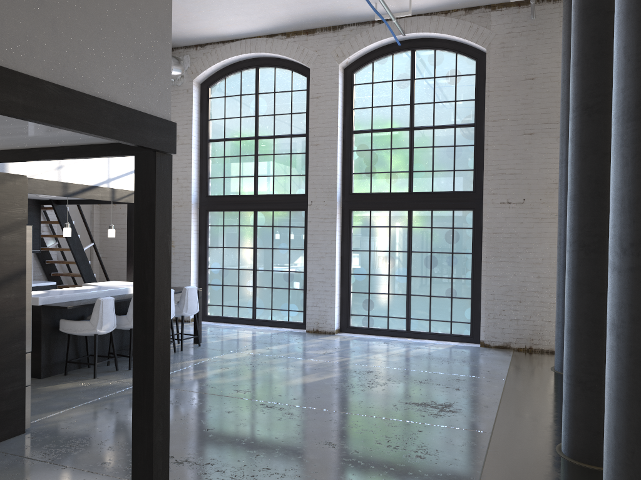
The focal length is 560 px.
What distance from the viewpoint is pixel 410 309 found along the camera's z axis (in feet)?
31.5

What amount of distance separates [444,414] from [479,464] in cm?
120

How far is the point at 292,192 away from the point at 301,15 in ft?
10.1

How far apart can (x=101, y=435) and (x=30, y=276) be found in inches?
58.3

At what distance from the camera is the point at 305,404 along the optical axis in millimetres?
5637

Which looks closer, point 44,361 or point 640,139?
point 640,139

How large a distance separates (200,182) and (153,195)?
314 inches

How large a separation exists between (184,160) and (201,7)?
296cm

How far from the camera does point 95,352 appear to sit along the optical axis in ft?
21.5

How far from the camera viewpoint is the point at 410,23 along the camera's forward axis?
30.2 feet

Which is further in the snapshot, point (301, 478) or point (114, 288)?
point (114, 288)

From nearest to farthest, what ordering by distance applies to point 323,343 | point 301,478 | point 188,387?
point 301,478, point 188,387, point 323,343

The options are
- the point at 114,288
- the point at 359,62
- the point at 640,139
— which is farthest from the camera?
the point at 359,62

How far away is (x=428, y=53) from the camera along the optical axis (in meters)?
9.43

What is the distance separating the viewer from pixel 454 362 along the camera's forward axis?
771 centimetres

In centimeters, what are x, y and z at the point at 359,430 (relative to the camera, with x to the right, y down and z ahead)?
(35, 161, 491)

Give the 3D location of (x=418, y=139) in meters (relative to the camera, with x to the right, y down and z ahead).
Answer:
(1.68, -1.87, 9.51)

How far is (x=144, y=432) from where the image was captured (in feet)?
10.9

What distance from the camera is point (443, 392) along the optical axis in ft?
20.3

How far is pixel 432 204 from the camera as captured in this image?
937 centimetres

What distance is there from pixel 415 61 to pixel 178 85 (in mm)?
4653

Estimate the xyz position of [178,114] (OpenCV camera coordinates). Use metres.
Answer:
(-2.81, -2.66, 10.95)

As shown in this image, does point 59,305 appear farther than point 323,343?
No
